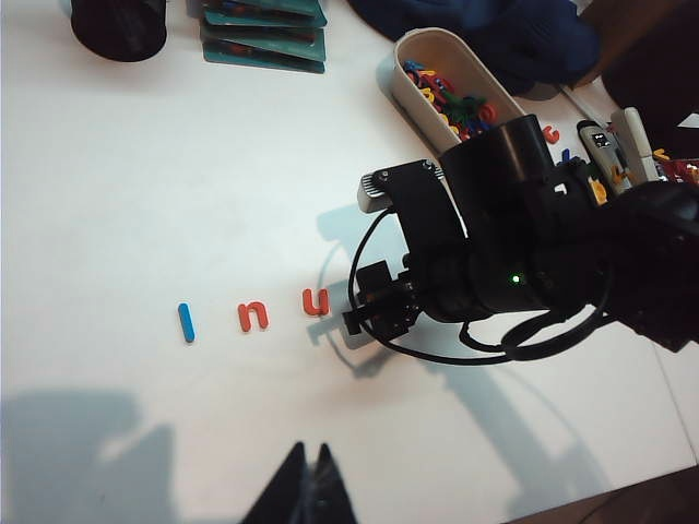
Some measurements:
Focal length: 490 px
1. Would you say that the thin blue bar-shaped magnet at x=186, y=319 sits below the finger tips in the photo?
no
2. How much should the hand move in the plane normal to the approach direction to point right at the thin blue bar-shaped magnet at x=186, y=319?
left 5.2 inches / down 6.0 inches
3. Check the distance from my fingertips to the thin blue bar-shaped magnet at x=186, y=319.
12.9 inches
